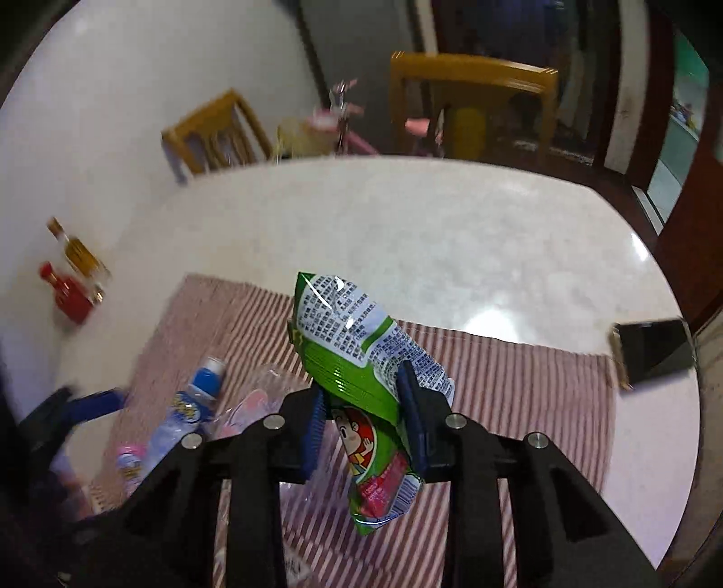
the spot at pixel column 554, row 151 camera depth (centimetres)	175
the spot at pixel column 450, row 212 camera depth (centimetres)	37
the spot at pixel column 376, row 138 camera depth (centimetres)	149
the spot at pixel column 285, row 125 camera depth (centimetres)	74
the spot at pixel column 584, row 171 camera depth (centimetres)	158
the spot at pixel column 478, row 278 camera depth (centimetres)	30
